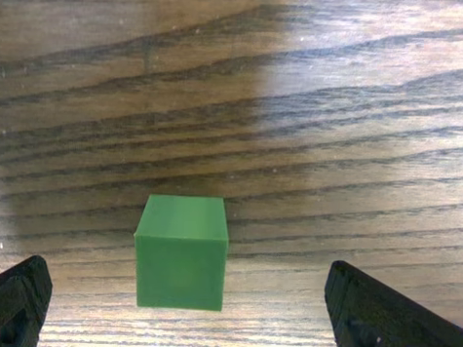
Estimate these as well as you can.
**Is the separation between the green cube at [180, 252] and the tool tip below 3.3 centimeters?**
Yes

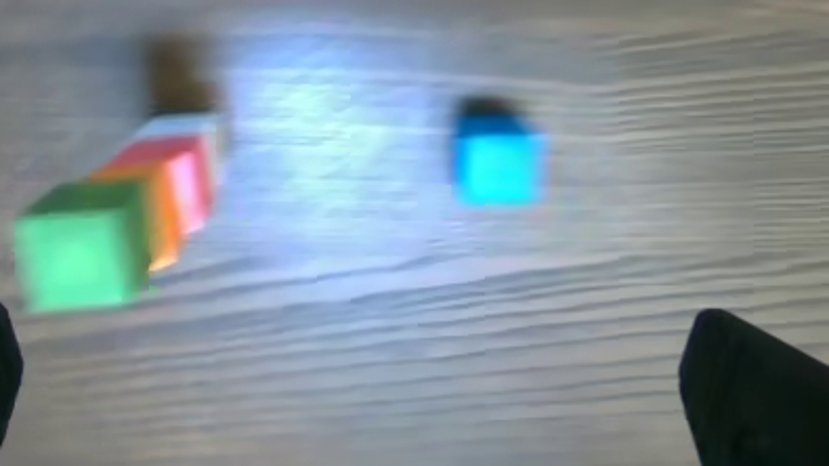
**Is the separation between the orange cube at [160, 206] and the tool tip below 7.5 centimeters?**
No

